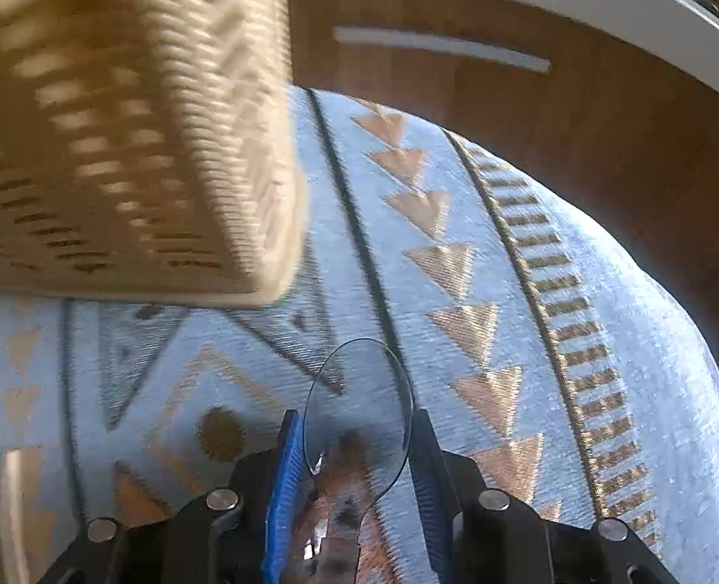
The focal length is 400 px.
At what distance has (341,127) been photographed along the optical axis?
7.58 inches

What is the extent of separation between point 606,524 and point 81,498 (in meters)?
0.17

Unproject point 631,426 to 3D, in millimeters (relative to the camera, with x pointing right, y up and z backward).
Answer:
(117, -55, -136)

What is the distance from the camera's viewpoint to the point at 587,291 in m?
0.16

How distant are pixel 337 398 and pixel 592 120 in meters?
0.29

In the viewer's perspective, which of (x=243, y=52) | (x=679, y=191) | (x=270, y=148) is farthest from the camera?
(x=679, y=191)

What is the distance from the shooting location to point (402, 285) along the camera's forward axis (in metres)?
0.16

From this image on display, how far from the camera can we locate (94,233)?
106mm

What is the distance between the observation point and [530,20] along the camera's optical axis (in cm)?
19.7

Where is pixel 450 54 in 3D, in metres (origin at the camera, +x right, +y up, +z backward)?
(0.061, 0.162, -0.234)

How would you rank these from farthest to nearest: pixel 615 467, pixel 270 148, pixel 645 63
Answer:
pixel 645 63 > pixel 615 467 > pixel 270 148

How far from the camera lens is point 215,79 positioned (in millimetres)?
67

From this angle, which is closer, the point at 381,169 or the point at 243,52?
the point at 243,52

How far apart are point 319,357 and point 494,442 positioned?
0.07 meters

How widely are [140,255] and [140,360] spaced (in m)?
0.05

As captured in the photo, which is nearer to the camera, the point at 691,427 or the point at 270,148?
the point at 270,148

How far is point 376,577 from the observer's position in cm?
11.2

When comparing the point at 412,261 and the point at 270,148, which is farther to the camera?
the point at 412,261

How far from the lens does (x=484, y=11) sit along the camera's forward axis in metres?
0.20

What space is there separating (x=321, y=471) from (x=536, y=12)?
27.5 centimetres

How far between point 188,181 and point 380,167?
0.364ft

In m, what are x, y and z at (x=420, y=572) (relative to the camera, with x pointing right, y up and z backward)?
(0.021, -0.096, -0.113)

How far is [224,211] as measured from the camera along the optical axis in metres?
0.10
